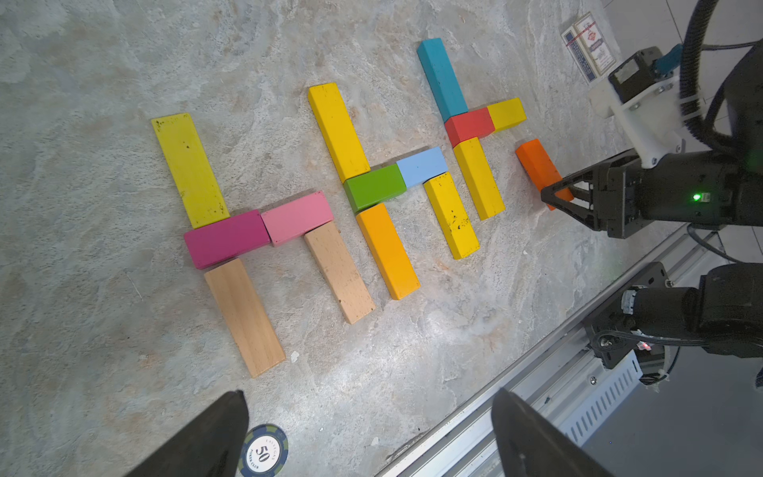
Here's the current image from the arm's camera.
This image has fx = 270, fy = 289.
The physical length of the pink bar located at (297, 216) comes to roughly 6.0 cm.
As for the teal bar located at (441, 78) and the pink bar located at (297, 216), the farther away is the teal bar.
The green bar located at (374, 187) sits 27.4 cm from the camera.
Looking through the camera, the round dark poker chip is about 21.9 cm away.
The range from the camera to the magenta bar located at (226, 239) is 22.2 cm.
